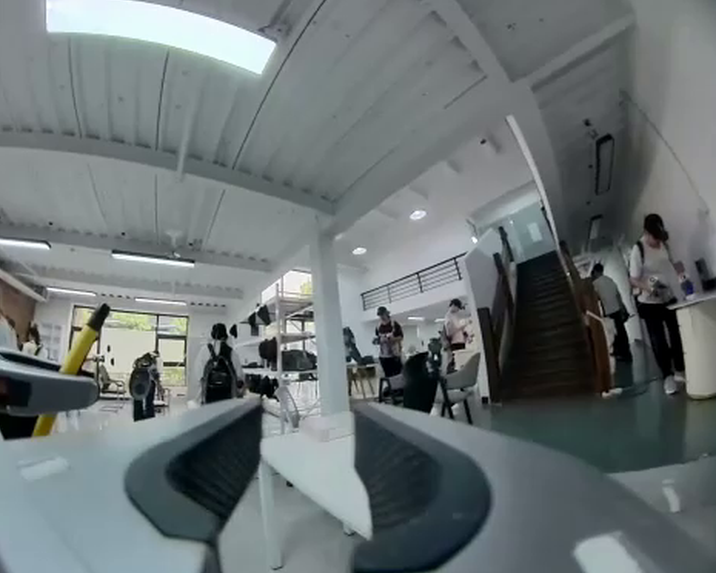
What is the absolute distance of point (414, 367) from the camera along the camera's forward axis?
53.54 inches

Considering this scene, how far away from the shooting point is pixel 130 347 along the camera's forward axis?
357.8 cm

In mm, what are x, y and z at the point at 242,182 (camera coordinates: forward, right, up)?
(1819, -1018, 962)

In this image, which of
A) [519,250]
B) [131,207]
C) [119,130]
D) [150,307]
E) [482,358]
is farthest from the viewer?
[519,250]

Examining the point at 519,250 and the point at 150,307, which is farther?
the point at 519,250

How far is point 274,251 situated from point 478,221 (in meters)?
6.617

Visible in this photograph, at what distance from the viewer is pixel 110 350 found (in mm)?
3287

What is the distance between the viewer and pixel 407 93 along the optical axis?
1.412m

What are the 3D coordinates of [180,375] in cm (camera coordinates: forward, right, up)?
(404.1, -389.5, -204.7)

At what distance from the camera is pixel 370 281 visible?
7819 millimetres

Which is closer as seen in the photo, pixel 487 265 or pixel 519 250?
pixel 487 265

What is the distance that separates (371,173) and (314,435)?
216.5 cm

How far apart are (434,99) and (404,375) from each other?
1.947 m

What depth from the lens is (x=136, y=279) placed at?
3382 mm

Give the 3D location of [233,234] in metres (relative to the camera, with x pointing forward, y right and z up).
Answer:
(2.821, -1.688, 0.724)

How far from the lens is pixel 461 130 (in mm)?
1521

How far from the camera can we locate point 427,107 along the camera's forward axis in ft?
5.061

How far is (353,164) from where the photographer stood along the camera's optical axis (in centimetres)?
204.7

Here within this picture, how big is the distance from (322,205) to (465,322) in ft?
10.141

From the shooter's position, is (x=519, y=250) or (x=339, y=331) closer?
(x=339, y=331)

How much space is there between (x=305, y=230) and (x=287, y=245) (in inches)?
22.54

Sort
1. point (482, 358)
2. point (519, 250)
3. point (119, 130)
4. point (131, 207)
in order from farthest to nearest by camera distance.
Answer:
1. point (519, 250)
2. point (482, 358)
3. point (131, 207)
4. point (119, 130)

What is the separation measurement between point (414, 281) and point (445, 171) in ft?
11.306
